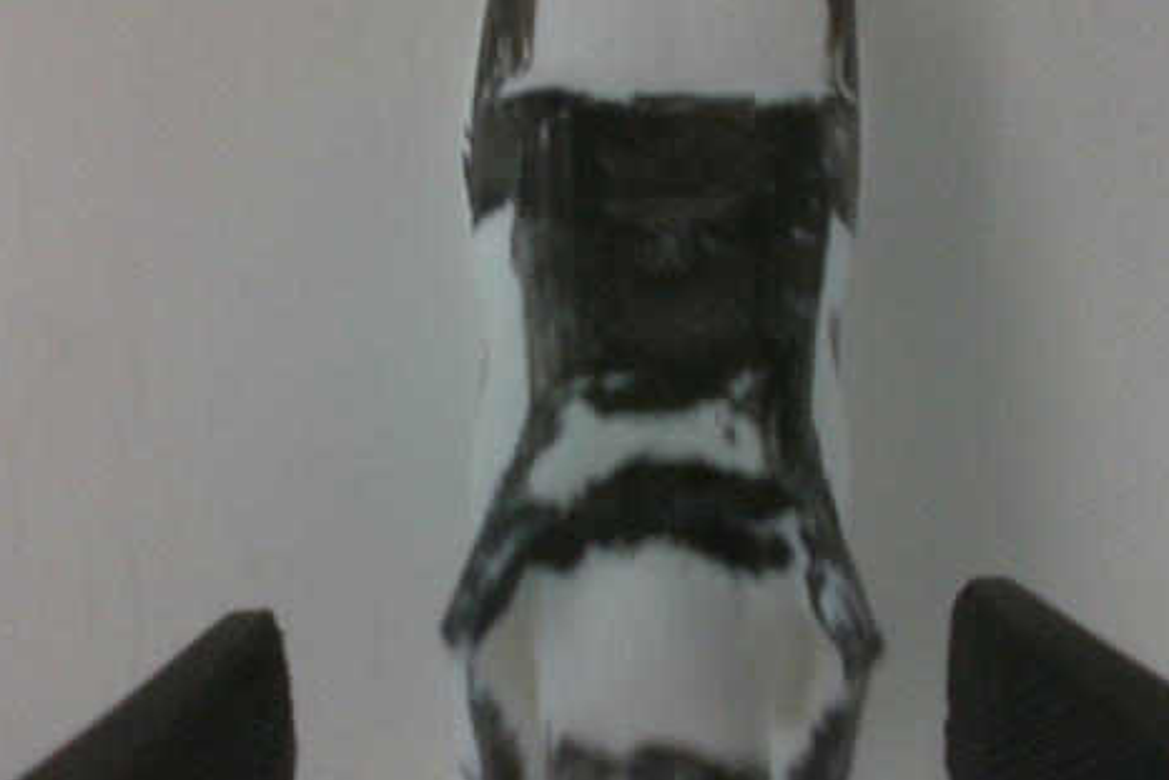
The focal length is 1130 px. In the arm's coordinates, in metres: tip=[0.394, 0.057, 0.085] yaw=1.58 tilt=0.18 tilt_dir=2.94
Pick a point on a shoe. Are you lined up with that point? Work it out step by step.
Shoe: at (663, 364)
Spot straight below the gripper: (633, 685)
Gap right in the picture ≈ 0.005 m
Gap up in the picture ≈ 0.032 m
Picture right, in the arm's axes = (cos(yaw), sin(yaw)) = (cos(1.58), sin(1.58)) = (-0.009, 1.000)
Picture up, in the arm's axes = (-sin(yaw), cos(yaw)) = (-1.000, -0.009)
Move = gap right × picture right + gap up × picture up = 0.005 × (-0.009, 1.000) + 0.032 × (-1.000, -0.009) = (-0.032, 0.005) m
Goal = tip + move = (0.394, 0.057) + (-0.032, 0.005) = (0.362, 0.062) m
Distance to move = √((-0.032)² + 0.005²) = 0.032 m
Lined up (within 0.02 m)? 0.032 ≥ 0.02, so no
